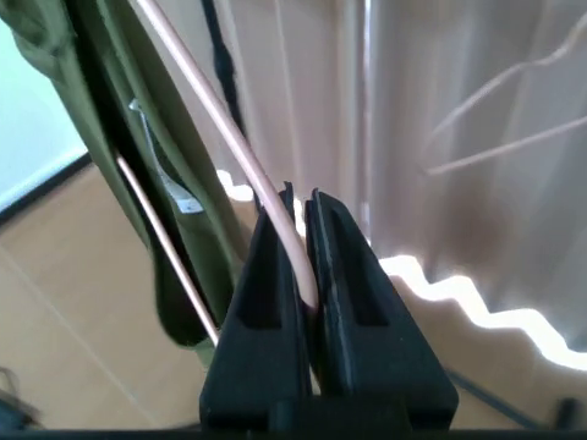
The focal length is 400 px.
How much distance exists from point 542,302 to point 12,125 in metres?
1.941

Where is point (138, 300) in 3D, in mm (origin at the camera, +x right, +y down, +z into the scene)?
(-510, 265, 1290)

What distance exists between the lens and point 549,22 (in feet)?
1.977

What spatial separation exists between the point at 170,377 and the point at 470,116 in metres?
0.996

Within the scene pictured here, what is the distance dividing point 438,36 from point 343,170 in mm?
425

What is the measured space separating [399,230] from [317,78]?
1.562 ft

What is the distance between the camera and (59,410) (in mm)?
1100

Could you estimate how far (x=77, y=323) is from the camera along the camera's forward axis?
1.266 m

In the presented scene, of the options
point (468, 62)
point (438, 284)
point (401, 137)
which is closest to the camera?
point (468, 62)

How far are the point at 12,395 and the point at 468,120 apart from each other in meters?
1.424

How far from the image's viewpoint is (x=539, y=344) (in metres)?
1.031

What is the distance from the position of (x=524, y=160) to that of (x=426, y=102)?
215 millimetres

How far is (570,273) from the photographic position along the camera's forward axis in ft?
3.034

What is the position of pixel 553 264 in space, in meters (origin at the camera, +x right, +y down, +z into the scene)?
(0.582, 0.101, 0.923)

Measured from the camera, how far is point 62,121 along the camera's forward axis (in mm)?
1746

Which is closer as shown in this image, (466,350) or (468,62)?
(468,62)

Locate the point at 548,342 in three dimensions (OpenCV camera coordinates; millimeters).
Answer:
(639, 309, 1029)

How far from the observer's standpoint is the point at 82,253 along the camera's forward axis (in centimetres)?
145.0

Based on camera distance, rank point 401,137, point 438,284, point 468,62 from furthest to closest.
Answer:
point 438,284, point 401,137, point 468,62

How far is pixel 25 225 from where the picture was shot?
1.589 m

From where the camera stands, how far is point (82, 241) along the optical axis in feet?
4.875

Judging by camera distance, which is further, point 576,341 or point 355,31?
point 576,341

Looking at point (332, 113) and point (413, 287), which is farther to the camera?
point (413, 287)
